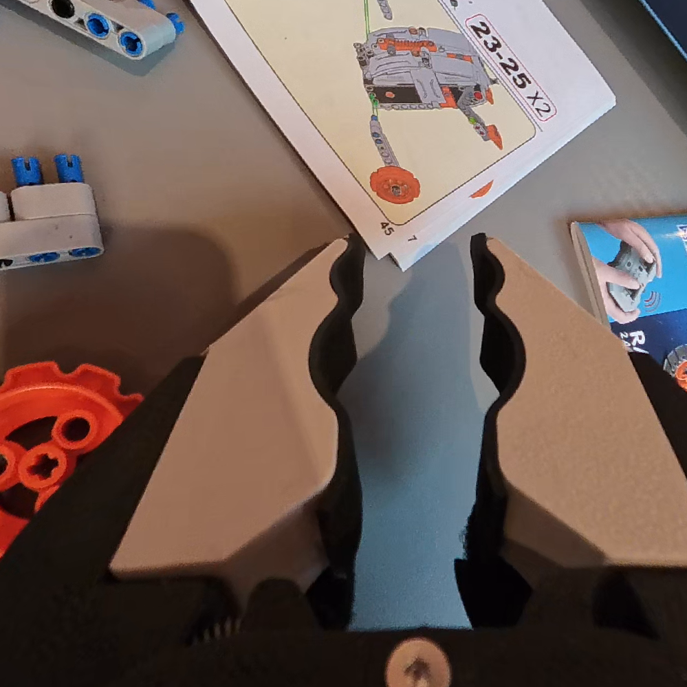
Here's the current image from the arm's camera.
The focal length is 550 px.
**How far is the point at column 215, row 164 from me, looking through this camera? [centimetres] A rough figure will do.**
15 centimetres.

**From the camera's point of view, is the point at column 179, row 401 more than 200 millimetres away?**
No.

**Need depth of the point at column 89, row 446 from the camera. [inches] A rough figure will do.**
5 inches.

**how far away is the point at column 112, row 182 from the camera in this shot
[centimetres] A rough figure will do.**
14 centimetres.

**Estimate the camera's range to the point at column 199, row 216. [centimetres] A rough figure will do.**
15 centimetres.

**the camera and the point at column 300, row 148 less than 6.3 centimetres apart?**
No.

